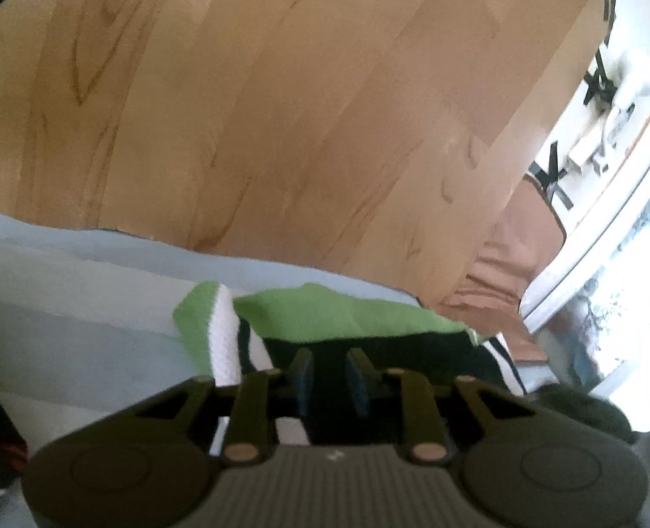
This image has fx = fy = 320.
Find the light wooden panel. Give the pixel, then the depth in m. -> (284, 117), 0.243 meters
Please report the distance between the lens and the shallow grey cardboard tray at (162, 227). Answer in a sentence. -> I can't see the shallow grey cardboard tray here.
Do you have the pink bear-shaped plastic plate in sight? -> no
